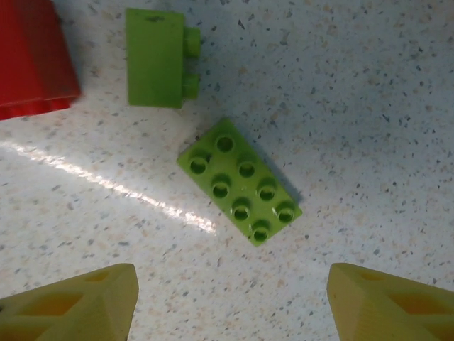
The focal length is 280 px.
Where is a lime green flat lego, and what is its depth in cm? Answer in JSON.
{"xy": [241, 181], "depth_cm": 13.5}
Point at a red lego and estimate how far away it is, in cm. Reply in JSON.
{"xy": [32, 60], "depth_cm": 9.4}
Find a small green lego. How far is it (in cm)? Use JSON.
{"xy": [157, 67], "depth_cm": 9.6}
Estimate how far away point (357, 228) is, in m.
0.160
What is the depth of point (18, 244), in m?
0.148
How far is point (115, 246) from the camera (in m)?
0.153
